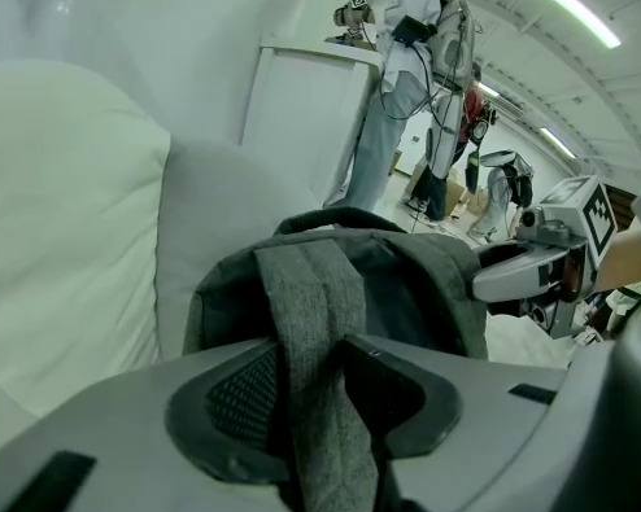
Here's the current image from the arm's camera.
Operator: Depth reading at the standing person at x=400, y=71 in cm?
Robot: Close to 55.5 cm.
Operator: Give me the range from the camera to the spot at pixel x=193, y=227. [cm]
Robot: Around 16.2 cm.
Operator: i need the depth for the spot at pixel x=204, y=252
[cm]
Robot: That's 16.9 cm.
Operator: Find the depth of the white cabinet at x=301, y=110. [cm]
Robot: Estimated at 68.0 cm.
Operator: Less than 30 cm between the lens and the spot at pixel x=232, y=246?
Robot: yes
